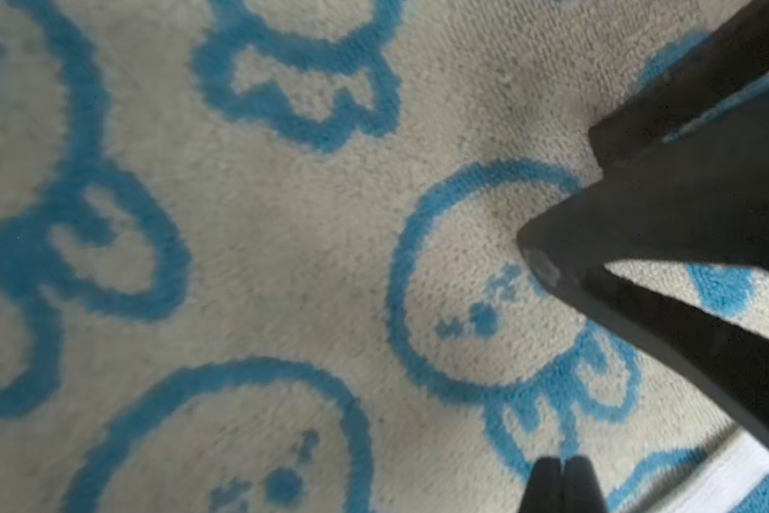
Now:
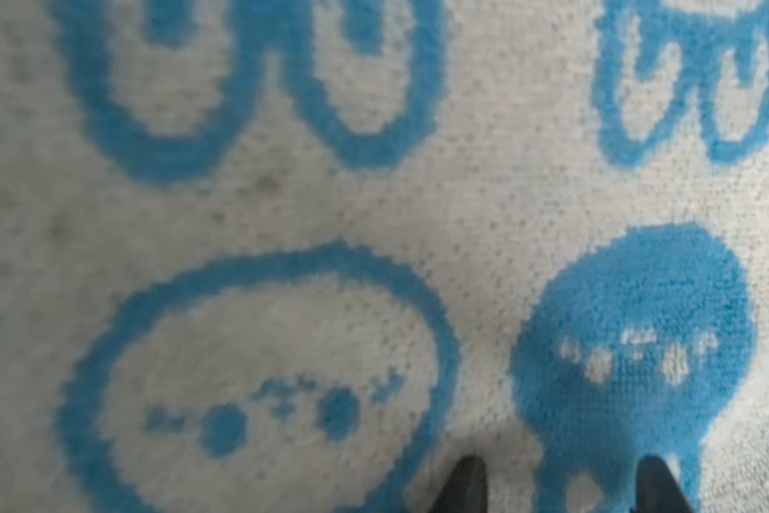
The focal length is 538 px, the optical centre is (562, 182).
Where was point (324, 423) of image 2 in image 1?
moved
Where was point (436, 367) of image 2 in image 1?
moved
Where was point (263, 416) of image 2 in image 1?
moved
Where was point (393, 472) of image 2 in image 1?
moved
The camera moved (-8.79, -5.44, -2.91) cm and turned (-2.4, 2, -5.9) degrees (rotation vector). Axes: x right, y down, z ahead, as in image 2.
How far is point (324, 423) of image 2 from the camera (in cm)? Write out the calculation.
In image 1: it moved, so can't triangulate
Depth ≈ 8.1 cm
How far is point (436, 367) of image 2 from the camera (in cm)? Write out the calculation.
In image 1: it moved, so can't triangulate
Depth ≈ 8.8 cm
